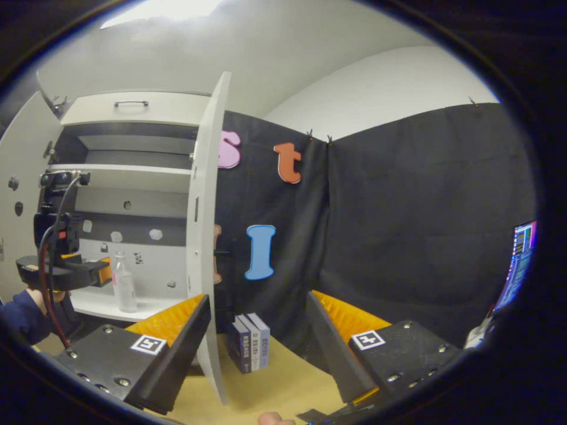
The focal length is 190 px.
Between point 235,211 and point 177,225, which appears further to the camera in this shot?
point 235,211

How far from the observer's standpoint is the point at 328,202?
1173mm

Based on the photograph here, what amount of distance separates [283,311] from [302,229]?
1.873 feet

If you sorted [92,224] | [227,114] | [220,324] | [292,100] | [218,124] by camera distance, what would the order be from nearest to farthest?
[218,124], [92,224], [220,324], [227,114], [292,100]

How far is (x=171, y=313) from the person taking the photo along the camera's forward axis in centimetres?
9.9

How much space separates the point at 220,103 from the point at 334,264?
3.398 feet

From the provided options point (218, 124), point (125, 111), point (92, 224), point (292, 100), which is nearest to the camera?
point (218, 124)

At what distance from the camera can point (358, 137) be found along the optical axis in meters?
1.06

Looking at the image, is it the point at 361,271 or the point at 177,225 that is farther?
the point at 361,271

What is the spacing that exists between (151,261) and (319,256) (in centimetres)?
91.0

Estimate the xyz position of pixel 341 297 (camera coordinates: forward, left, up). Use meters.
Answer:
(0.953, -0.347, -0.540)

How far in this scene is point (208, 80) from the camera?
1369mm

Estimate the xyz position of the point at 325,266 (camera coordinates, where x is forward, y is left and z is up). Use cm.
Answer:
(108.2, -26.2, -36.4)

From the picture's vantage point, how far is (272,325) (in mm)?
942

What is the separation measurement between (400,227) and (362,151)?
0.55m

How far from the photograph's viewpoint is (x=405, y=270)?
71.7 centimetres

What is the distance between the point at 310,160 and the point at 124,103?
3.513 ft

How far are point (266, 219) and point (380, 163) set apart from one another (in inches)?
28.72

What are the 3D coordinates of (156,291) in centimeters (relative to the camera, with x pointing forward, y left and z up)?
(63.1, 55.1, -40.2)

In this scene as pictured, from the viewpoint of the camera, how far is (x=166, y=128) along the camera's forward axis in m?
0.46

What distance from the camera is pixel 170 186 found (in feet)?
1.98

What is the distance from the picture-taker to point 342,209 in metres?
1.08

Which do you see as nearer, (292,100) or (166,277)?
(166,277)
